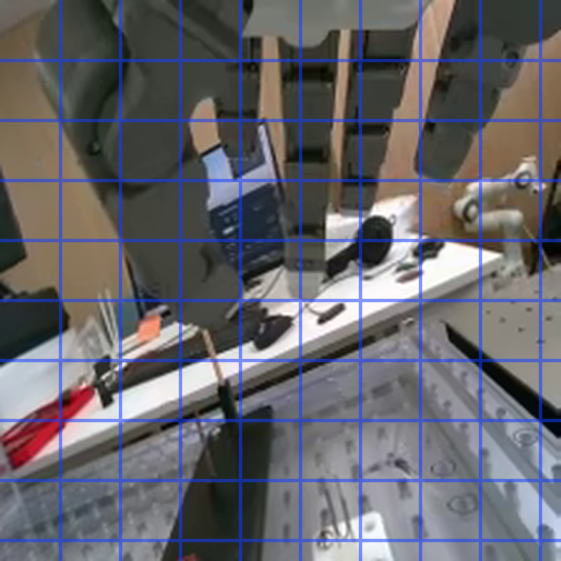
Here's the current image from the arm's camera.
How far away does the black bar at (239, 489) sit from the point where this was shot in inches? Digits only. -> 9.8
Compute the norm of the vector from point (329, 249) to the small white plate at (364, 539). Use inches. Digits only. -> 36.2
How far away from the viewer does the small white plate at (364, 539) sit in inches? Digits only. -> 6.9
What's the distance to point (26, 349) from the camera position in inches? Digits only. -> 44.7
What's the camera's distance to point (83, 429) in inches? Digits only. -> 29.5
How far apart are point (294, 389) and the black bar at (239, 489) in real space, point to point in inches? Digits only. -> 5.1
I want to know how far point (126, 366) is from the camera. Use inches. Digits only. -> 41.7
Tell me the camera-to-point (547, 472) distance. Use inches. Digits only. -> 7.0
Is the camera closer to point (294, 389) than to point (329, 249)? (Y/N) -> Y
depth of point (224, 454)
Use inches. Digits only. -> 11.7
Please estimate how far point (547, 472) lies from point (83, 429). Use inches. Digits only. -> 32.7
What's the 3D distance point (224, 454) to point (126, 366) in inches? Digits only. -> 34.8
